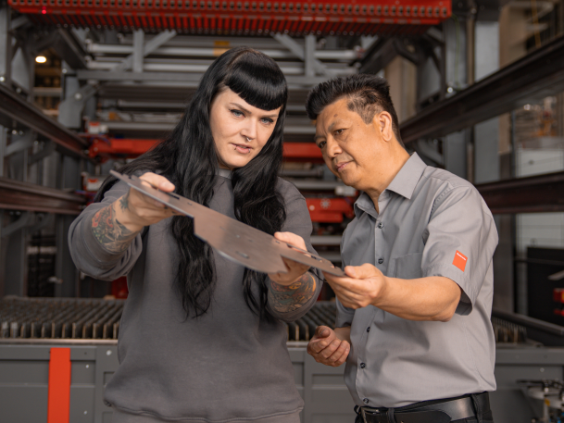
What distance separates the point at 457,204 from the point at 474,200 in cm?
5

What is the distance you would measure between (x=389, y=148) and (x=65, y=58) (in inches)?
135

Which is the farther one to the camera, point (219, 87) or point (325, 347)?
point (325, 347)

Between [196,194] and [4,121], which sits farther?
[4,121]

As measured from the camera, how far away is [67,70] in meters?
4.42

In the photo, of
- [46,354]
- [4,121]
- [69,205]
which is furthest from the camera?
[69,205]

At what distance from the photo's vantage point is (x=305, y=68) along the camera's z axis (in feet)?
14.6

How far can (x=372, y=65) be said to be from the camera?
4284 millimetres

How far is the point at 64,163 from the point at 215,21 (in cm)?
225

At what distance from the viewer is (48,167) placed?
6.09 metres

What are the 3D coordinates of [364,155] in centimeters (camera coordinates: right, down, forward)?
(20, -14, 139)

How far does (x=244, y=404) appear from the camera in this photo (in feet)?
3.39

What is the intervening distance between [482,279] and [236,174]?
570 mm

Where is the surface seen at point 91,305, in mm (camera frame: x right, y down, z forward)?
(-1092, 542, 2976)

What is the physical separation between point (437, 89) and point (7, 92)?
2.69m

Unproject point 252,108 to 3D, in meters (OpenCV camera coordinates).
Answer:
(-0.06, -0.21, 1.08)

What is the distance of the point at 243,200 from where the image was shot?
3.70 feet

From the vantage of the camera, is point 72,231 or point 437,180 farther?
point 437,180

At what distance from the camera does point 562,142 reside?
6.28 meters

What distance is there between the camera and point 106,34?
5151 millimetres

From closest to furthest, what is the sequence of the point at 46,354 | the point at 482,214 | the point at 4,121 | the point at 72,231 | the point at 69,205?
the point at 72,231 < the point at 482,214 < the point at 46,354 < the point at 4,121 < the point at 69,205

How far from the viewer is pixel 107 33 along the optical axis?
5.13 meters

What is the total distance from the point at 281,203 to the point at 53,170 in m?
5.75
